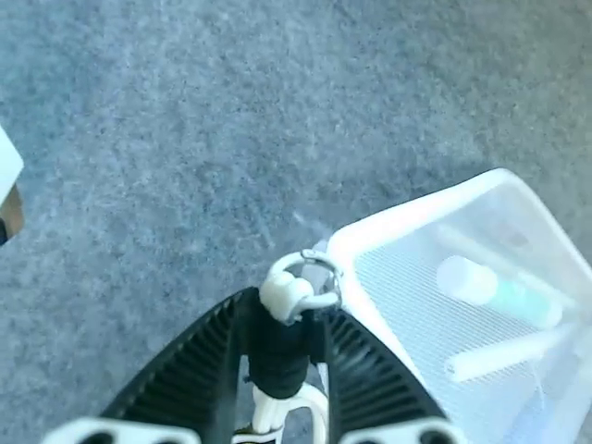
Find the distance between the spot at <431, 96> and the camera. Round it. About 29 cm.
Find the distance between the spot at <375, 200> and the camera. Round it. About 25 cm.
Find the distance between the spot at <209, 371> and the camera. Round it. About 9 cm.
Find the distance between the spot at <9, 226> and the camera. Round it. About 18 cm.
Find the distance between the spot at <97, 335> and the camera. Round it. About 18 cm.
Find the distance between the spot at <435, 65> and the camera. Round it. About 31 cm.
